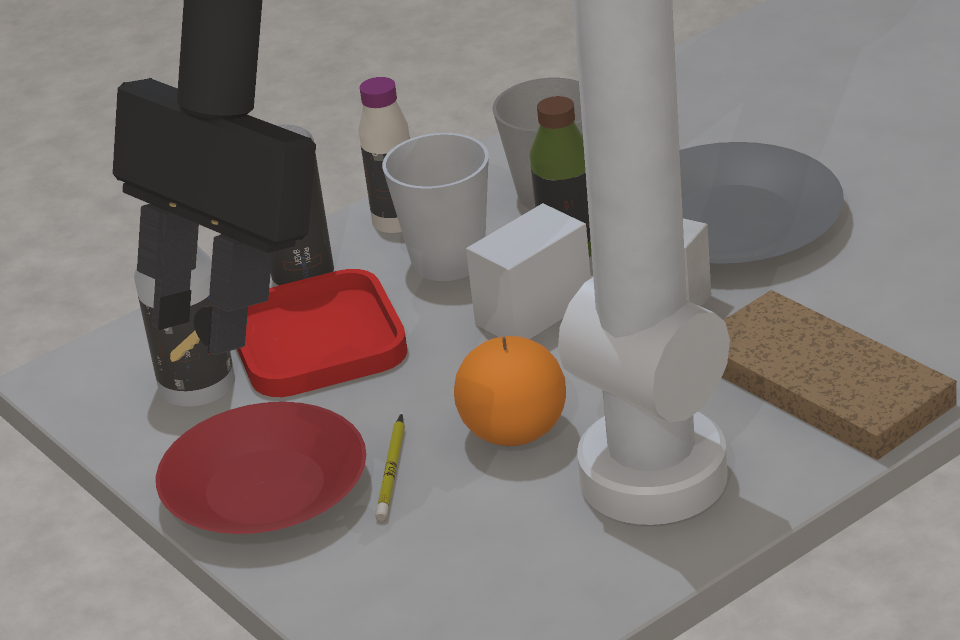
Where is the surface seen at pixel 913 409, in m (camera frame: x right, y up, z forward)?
(0.316, -0.065, 1.757)

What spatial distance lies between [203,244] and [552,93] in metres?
1.753

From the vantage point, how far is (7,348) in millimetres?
3582

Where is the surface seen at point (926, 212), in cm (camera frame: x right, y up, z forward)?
(37.2, 9.0, 201.3)

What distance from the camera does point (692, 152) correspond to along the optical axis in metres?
2.090

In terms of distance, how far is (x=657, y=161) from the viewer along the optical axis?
157.3cm

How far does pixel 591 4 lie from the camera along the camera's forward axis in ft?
4.963

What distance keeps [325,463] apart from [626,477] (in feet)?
0.784

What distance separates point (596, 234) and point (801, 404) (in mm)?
263

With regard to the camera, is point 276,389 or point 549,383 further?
point 276,389

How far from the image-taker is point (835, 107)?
216.9cm

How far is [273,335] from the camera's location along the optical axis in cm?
195.4

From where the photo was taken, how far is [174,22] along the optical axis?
4.406m

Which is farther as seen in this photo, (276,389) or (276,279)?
(276,279)

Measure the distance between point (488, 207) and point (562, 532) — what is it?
1.472ft

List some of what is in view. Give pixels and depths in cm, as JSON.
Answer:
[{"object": "box", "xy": [528, 272], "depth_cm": 188.7}, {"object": "plate", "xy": [260, 467], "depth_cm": 181.0}]

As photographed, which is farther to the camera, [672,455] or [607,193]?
[672,455]

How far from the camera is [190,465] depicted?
5.924 ft
